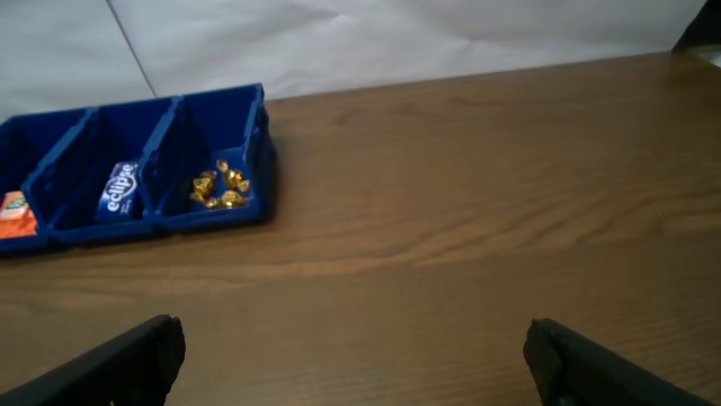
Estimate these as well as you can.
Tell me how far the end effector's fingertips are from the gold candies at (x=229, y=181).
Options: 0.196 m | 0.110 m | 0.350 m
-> 0.350 m
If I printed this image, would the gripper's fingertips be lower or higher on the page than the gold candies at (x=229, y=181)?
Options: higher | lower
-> lower
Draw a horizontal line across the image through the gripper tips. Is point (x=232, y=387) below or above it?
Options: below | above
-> below
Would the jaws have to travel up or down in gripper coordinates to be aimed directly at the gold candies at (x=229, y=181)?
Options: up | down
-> down
